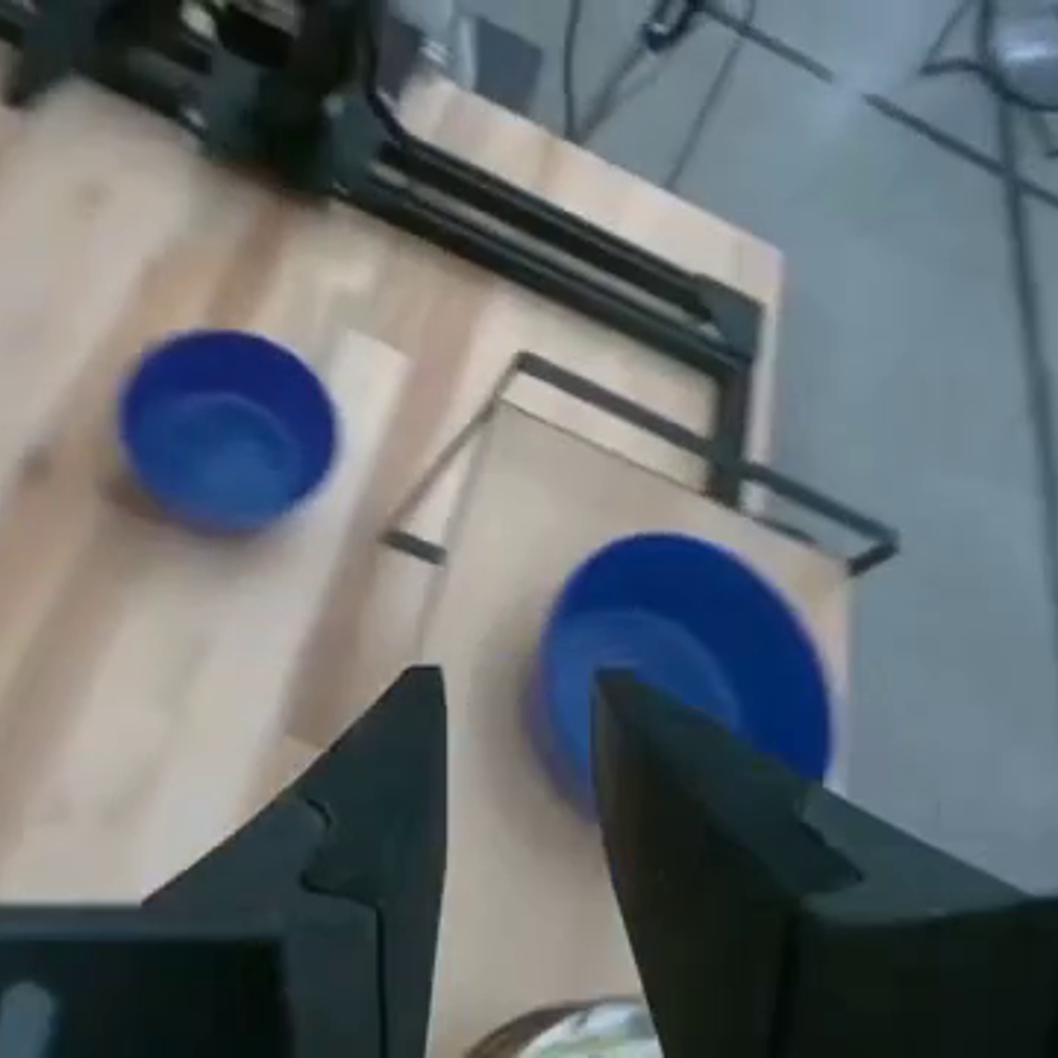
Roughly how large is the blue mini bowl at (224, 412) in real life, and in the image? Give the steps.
True size ≈ 11.7 cm
Edge pixels: (149, 352), (299, 502)
Apparent size = √((299 - 149)² + (502 - 352)²) = 212 px
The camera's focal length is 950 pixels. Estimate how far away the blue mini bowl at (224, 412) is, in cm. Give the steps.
Depth = focal length × true size / apparent size = 950 × 11.7 / 212 = 52.4 cm
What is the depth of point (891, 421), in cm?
206.6
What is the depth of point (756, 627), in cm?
38.8
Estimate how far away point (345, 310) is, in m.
0.64
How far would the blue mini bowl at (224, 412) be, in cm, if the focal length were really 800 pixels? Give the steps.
Depth = focal length × true size / apparent size = 800 × 11.7 / 212 = 44.2 cm
